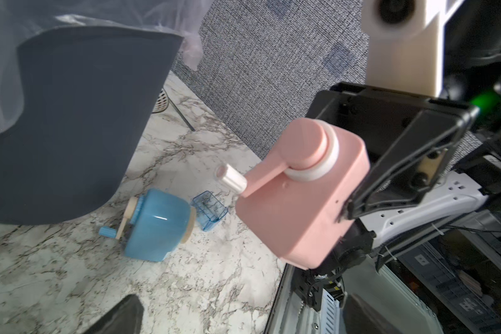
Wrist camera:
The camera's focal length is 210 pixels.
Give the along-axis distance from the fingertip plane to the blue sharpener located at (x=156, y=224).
12.9 centimeters ahead.
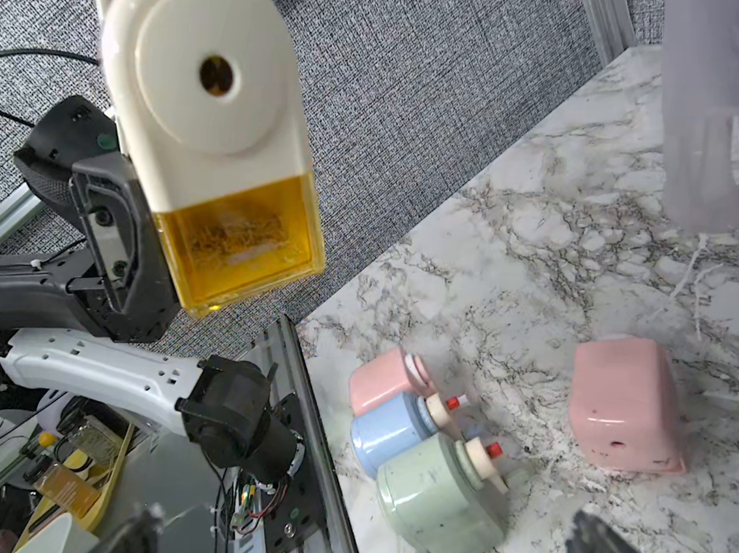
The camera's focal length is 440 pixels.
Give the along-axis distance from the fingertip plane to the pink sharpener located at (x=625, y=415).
14.5 centimeters ahead.
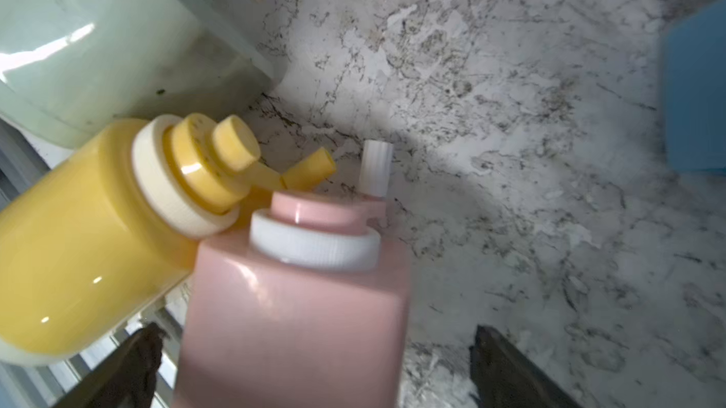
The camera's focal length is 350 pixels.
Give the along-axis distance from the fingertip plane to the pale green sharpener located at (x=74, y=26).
2.8 centimeters ahead.
